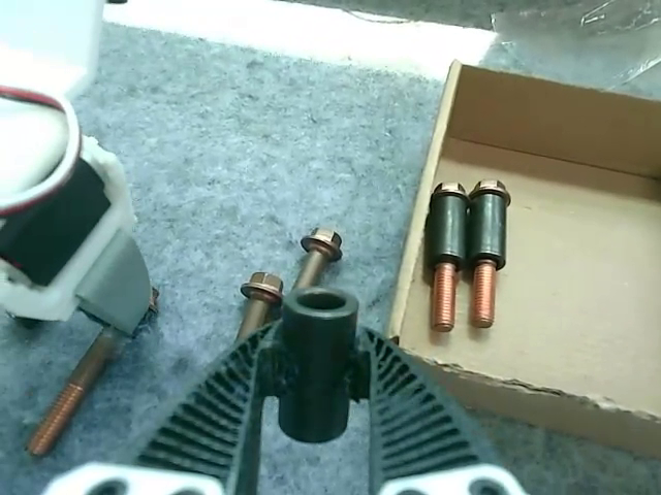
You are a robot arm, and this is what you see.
Between the spot at x=21, y=324 and the spot at x=553, y=423, which is further from where the shot was taken?
=> The spot at x=21, y=324
Between the spot at x=617, y=71 and the spot at x=294, y=306, which is further from where the shot was taken?
=> The spot at x=617, y=71
Between the spot at x=4, y=51 and the spot at x=142, y=159, which is further from where the shot was taken?
=> The spot at x=142, y=159
i need the depth for the spot at x=248, y=60
Report lengths in millimetres. Spell it out.
=> Three hundred seven millimetres
